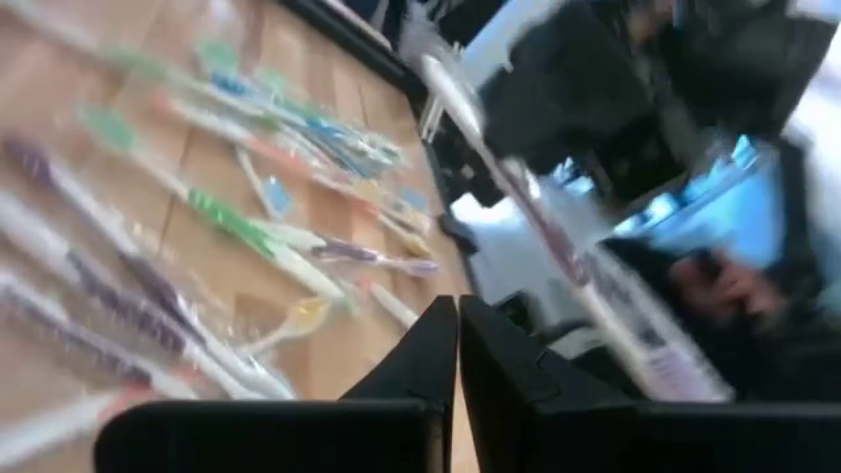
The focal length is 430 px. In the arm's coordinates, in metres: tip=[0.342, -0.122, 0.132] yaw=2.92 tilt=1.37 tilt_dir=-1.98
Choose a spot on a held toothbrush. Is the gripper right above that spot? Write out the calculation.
Held toothbrush: pixel (526, 197)
Where the gripper would land: below the picture
Offset right in the picture: about 0.032 m
Offset up in the picture: about 0.078 m
Picture right, in the arm's axes = (cos(yaw), sin(yaw)) = (cos(2.92), sin(2.92)) = (-0.976, 0.220)
Picture up, in the arm's axes = (-sin(yaw), cos(yaw)) = (-0.220, -0.976)
Move = offset right * picture right + offset up * picture up = 0.032 * (-0.976, 0.220) + 0.078 * (-0.220, -0.976) = (-0.048, -0.069) m
Target = tip + move = (0.342, -0.122) + (-0.048, -0.069) = (0.294, -0.191) m
Length of the move = sqrt((-0.048)^2 + (-0.069)^2) = 0.084 m
Lined up (within 0.02 m)? 0.084 >= 0.02, so no
